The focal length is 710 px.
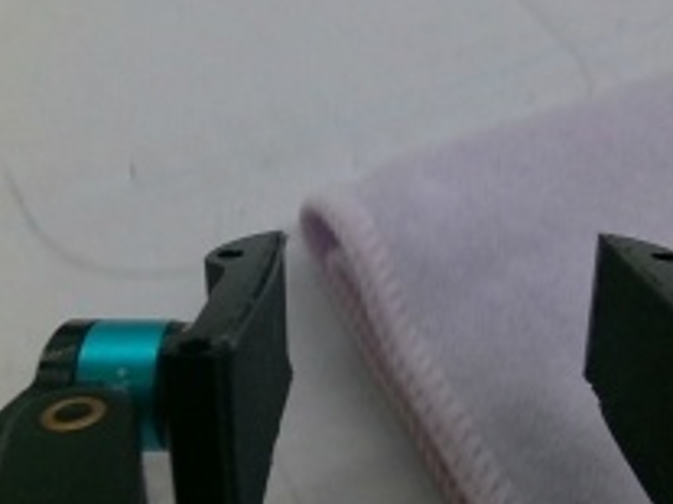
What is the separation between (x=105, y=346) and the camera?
7.8 centimetres

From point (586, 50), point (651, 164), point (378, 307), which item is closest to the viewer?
point (378, 307)

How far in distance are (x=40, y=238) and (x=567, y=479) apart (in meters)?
0.104

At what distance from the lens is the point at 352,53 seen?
181 mm

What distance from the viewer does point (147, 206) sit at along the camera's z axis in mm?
145

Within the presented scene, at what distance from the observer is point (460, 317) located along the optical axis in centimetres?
12.3

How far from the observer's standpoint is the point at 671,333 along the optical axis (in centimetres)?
7.8

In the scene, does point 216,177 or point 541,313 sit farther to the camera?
point 216,177

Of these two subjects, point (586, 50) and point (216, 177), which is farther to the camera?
point (586, 50)

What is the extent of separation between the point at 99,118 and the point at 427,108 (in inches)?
2.98

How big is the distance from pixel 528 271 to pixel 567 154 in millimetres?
44

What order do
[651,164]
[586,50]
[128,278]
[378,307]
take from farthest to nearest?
[586,50]
[651,164]
[128,278]
[378,307]

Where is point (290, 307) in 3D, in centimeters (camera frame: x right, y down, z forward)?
(-0.8, 1.0, 12.3)

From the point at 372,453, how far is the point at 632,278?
0.053 m

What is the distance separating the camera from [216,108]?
0.537 feet

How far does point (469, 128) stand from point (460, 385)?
3.08 inches

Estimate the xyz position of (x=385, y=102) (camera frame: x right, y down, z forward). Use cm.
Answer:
(1.2, -3.6, 17.1)

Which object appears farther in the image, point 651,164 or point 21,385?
point 651,164

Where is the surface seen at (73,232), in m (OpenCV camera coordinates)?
(-0.051, -0.004, 0.139)

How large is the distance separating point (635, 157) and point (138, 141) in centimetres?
11.6

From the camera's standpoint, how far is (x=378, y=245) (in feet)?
0.399

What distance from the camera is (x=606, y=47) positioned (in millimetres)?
195

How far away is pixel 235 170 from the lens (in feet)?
0.502
